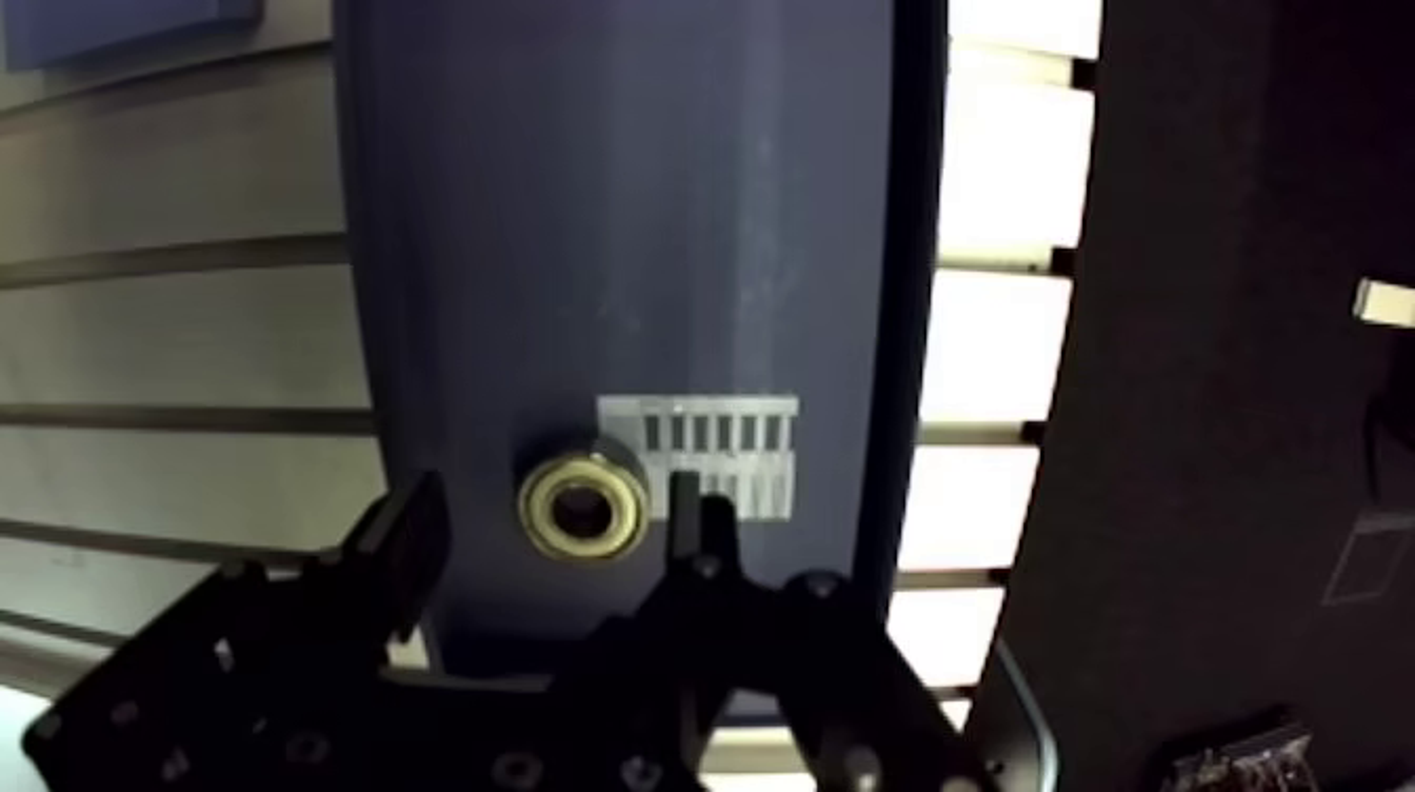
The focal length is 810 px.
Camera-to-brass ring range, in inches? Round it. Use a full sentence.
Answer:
The camera sees the brass ring at a depth of 8 inches.
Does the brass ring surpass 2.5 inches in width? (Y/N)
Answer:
N
